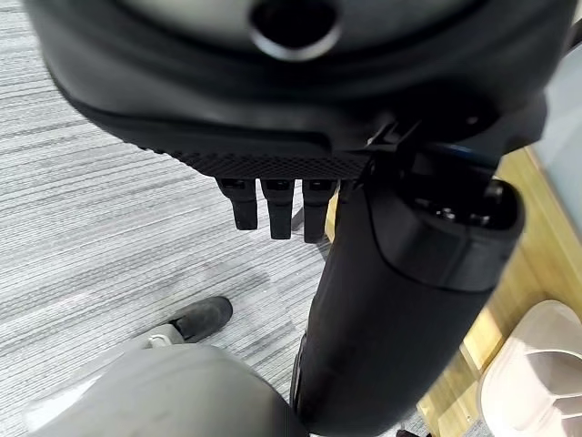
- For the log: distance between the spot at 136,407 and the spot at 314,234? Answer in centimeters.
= 11.0
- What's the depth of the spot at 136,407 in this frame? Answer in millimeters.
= 90
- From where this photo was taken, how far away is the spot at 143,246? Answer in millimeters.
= 513
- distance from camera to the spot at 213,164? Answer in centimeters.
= 8.4
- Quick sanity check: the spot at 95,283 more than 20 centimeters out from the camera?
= yes
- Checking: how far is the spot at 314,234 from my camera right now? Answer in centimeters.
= 16.3
